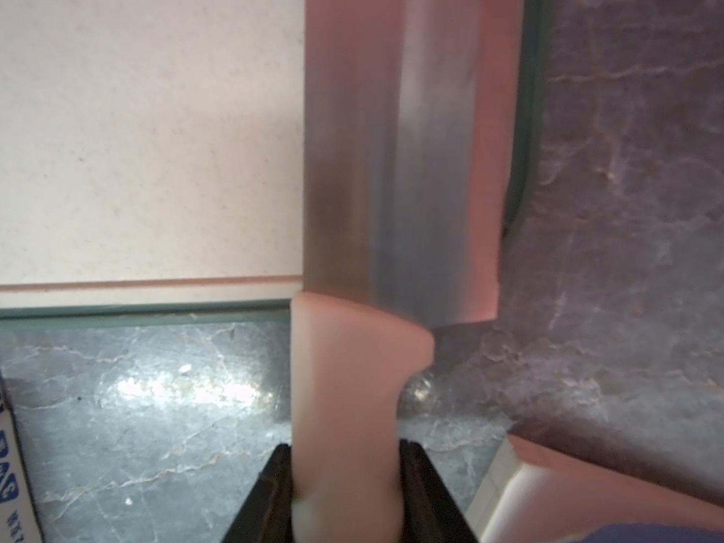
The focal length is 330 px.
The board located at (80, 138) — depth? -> Looks like 8cm.
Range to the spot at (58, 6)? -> Looks like 8cm.
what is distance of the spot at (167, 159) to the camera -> 8cm, roughly.
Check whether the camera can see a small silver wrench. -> No.
